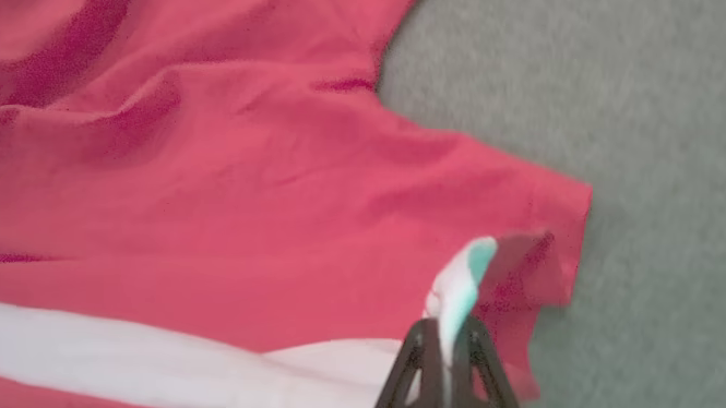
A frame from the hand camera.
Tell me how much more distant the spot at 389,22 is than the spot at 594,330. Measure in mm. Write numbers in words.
Sixty-three millimetres.

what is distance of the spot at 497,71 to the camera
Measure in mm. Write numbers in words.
Two hundred twenty-four millimetres.

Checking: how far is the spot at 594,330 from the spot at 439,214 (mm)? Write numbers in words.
Seventy-three millimetres.

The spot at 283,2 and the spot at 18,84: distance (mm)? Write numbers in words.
One hundred forty-five millimetres.

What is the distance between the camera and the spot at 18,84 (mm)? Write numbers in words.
Three hundred millimetres.

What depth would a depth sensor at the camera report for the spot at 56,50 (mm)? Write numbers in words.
Three hundred millimetres.

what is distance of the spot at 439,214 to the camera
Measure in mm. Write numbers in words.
Two hundred eight millimetres.

